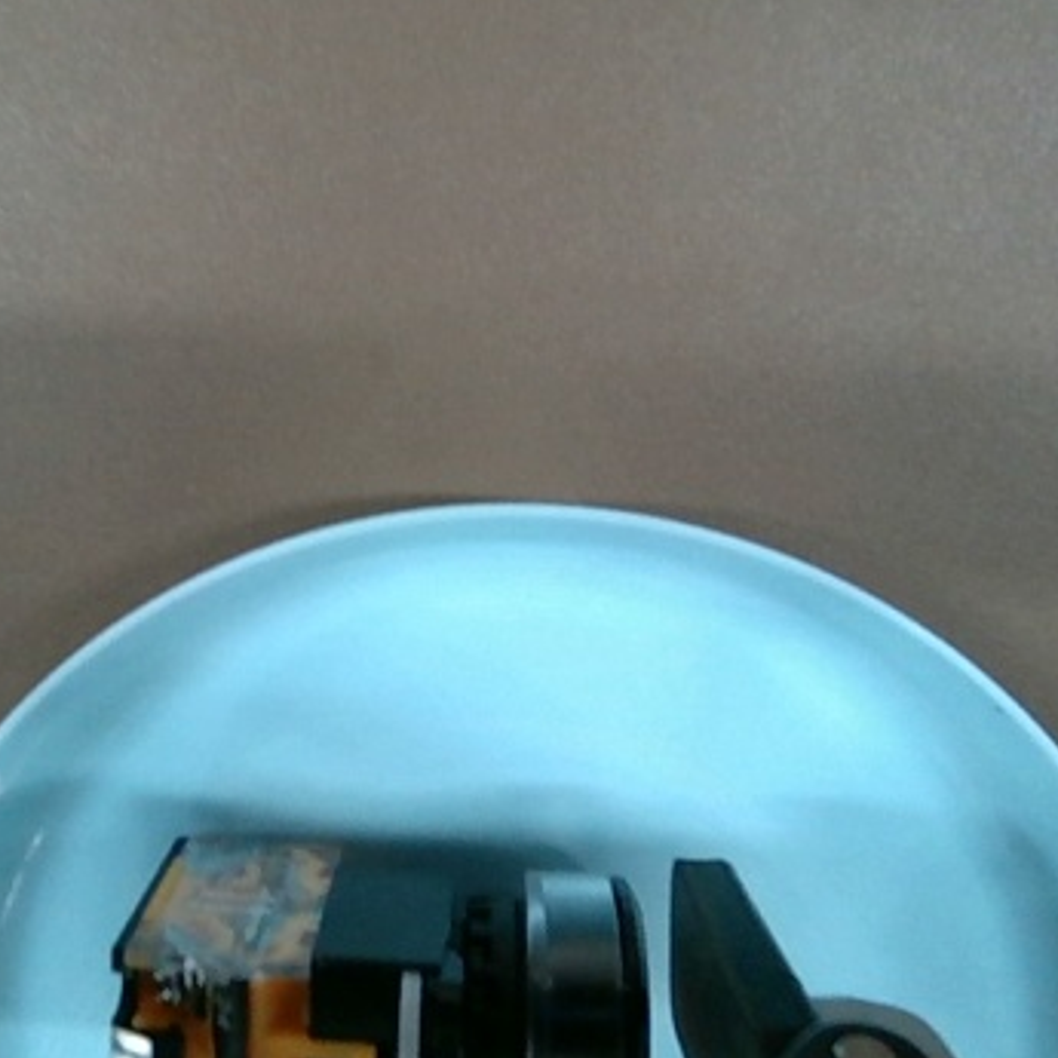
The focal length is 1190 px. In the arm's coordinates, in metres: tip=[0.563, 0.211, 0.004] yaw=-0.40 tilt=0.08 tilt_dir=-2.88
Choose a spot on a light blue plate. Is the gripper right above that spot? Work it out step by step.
Light blue plate: at (627, 694)
Where the gripper would land: (327, 889)
Offset right in the picture ~ 0.042 m
Offset up in the picture ~ 0.023 m
Picture right, in the arm's axes = (cos(yaw), sin(yaw)) = (cos(-0.40), sin(-0.40)) = (0.921, -0.389)
Picture up, in the arm's axes = (-sin(yaw), cos(yaw)) = (0.389, 0.921)
Move = offset right * picture right + offset up * picture up = 0.042 * (0.921, -0.389) + 0.023 * (0.389, 0.921) = (0.048, 0.005) m
Target = tip + move = (0.563, 0.211) + (0.048, 0.005) = (0.611, 0.216) m
Distance to move = sqrt(0.048**2 + 0.005**2) = 0.048 m
Lined up (within 0.02 m)? 0.048 >= 0.02, so no
